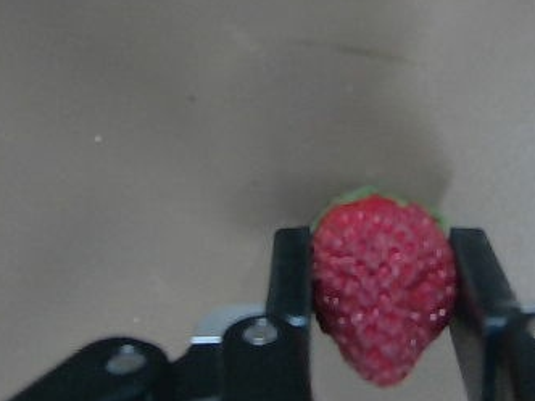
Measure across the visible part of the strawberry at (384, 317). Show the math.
Physical span: about 3.5 cm
Endpoints: (384, 195), (384, 385)
Span in pixels = 385 - 195 = 190 px
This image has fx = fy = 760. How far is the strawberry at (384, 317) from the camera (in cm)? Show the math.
Depth = focal length * physical span / span in pixels = 760 * 3.5 / 190 = 14.0 cm
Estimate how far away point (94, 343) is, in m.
0.110
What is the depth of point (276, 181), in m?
0.158
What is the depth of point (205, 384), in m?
0.102
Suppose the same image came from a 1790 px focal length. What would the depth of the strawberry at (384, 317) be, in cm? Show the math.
Depth = focal length * physical span / span in pixels = 1790 * 3.5 / 190 = 33.0 cm
